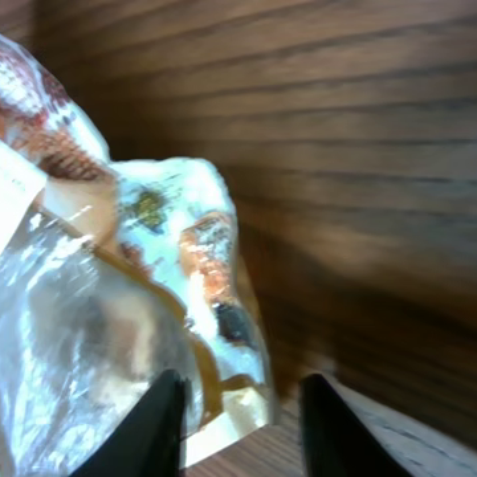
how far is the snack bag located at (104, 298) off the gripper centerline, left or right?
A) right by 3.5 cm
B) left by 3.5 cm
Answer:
B) left by 3.5 cm
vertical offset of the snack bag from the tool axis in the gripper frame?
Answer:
up by 1.6 cm
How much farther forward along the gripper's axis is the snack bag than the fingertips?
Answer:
1.3 cm
